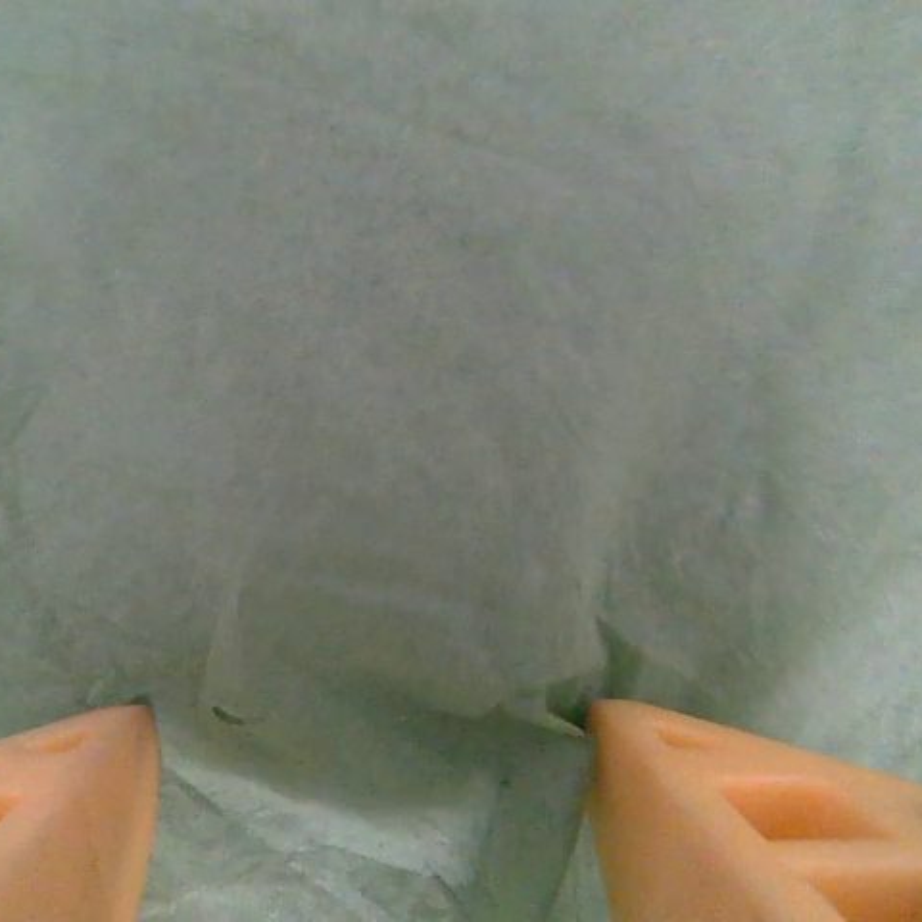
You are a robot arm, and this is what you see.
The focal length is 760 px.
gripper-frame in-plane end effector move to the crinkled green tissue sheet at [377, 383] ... 0.1 cm to the right, 4.6 cm up
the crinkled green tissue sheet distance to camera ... 7.7 cm
